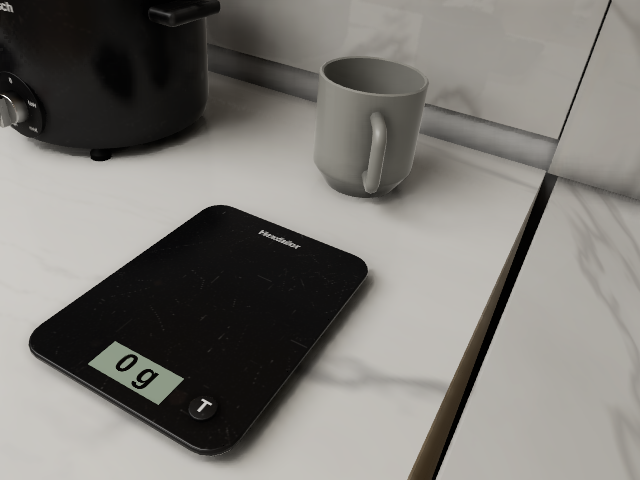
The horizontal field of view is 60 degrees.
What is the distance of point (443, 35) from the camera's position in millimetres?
647

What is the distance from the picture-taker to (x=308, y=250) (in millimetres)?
477

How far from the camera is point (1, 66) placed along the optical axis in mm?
563

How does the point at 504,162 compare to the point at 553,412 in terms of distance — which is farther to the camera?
the point at 504,162

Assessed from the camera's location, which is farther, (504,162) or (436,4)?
(504,162)

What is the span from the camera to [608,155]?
24.59 inches

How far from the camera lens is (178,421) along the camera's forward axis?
13.03 inches

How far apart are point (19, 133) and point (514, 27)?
1.893 feet

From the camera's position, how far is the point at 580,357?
0.426 metres

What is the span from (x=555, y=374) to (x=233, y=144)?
1.427 ft

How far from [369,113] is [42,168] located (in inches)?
13.79

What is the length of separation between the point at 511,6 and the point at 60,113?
0.493 metres

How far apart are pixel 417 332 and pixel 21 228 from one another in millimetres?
363

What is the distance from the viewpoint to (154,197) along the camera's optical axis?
1.826ft

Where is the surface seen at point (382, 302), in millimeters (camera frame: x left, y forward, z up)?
(-52, 458, -52)

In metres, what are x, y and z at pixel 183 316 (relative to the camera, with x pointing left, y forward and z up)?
(0.100, 0.402, -0.056)

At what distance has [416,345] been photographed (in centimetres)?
42.2

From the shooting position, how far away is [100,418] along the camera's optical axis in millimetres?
349

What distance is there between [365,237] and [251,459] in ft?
0.833

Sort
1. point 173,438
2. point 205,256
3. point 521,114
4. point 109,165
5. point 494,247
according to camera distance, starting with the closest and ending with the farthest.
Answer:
point 173,438 → point 205,256 → point 494,247 → point 109,165 → point 521,114

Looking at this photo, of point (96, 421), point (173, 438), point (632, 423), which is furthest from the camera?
point (632, 423)

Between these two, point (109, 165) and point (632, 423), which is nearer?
point (632, 423)

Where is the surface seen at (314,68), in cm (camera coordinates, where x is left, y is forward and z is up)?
(0.8, 75.2, 23.5)
